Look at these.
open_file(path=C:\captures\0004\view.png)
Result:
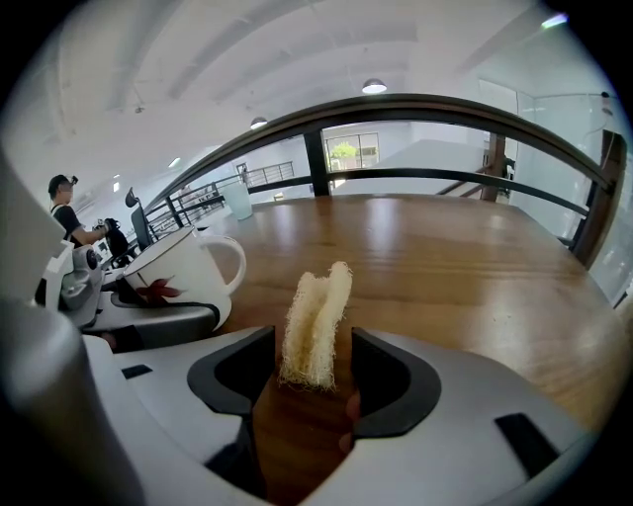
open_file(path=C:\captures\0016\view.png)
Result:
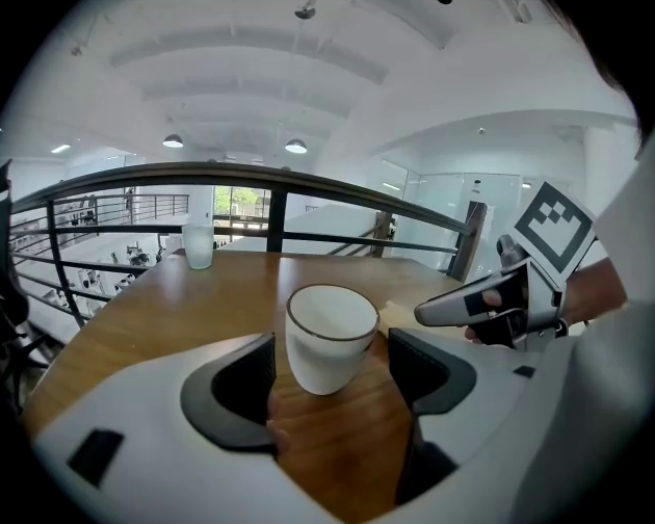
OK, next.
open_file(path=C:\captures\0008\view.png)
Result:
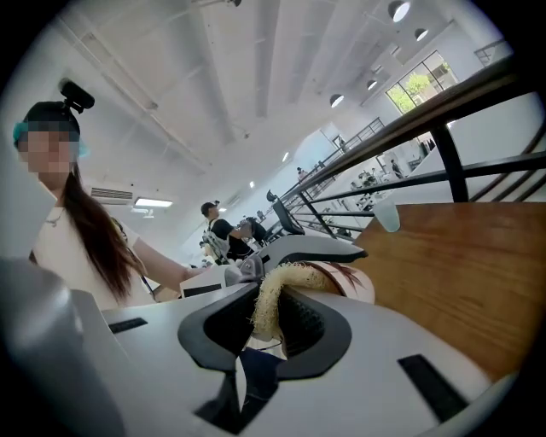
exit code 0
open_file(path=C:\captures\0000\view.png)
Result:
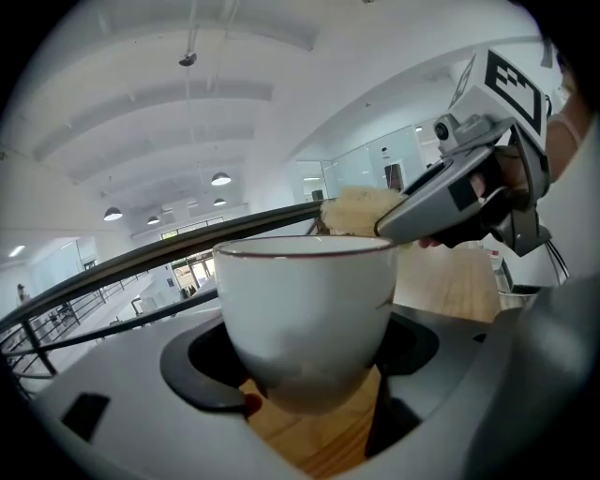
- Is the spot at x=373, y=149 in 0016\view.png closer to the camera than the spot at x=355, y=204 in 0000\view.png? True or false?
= false
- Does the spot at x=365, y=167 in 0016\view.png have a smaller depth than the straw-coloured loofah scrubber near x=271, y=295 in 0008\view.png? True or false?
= false
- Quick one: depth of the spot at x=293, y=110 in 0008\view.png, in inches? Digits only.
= 138.4
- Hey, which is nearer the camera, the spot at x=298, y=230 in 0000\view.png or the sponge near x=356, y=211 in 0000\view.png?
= sponge near x=356, y=211 in 0000\view.png
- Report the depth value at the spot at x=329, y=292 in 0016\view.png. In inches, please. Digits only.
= 6.0
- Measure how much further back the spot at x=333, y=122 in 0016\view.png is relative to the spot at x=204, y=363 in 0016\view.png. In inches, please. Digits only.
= 127.2
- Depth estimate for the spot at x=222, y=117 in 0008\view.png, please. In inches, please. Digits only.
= 105.7
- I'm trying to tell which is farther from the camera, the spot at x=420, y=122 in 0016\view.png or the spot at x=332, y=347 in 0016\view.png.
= spot at x=420, y=122 in 0016\view.png
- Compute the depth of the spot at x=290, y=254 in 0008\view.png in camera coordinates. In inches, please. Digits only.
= 5.2
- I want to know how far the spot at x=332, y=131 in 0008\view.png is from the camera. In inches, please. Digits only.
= 161.1
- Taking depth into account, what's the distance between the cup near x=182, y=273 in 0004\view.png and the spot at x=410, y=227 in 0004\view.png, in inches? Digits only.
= 11.8
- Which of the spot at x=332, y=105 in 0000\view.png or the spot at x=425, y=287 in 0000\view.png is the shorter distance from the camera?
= spot at x=425, y=287 in 0000\view.png
